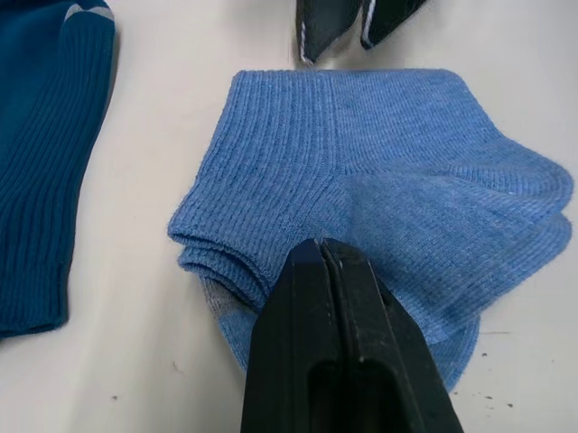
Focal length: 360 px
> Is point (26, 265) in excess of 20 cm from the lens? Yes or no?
No.
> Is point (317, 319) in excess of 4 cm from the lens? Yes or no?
Yes.
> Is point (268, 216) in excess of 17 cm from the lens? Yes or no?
No.
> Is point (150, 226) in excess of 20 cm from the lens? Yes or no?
No.
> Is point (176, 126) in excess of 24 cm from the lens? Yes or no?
No.
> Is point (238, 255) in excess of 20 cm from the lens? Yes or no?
No.
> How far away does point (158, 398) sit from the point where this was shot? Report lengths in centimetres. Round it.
About 9 cm.
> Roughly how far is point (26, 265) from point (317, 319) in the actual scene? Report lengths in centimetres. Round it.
About 10 cm.
